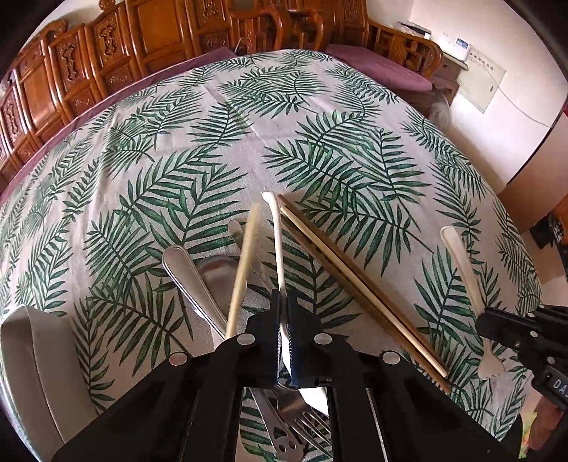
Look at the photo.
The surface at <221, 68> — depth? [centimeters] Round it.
33 cm

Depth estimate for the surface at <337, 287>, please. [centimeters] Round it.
15 cm

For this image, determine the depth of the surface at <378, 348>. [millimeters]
131 mm

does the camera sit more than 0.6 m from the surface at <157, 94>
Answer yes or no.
no

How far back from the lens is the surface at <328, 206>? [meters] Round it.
0.18 m

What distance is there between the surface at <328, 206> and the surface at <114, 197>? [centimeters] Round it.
22 cm

